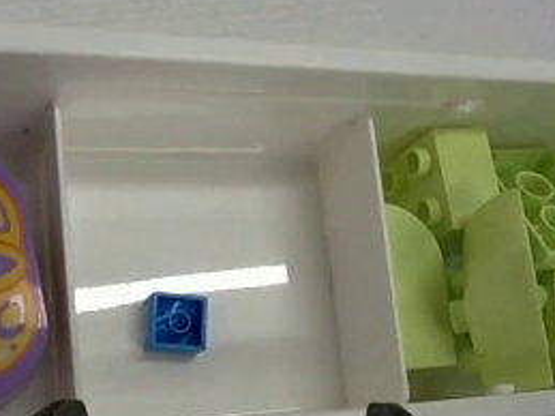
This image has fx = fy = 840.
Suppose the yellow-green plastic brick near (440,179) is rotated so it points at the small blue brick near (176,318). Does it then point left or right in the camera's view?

Left.

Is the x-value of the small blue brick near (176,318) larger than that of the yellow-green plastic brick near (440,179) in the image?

No.

